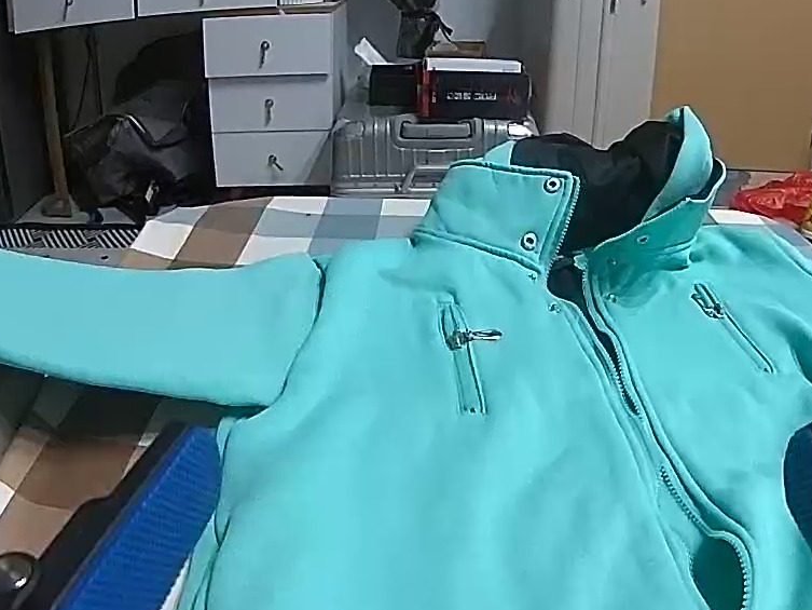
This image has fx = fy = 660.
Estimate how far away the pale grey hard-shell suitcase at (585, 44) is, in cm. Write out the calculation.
Physical size ≈ 31.5 cm
Edge pixels: (536, 43), (657, 47)
Size in pixels = √((657 − 536)² + (47 − 43)²) = 121 px
Depth = focal length × physical size / size in pixels = 660 × 31.5 / 121 = 171.8 cm
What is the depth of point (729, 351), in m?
0.43
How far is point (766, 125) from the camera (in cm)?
231.8
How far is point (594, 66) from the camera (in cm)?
164.2
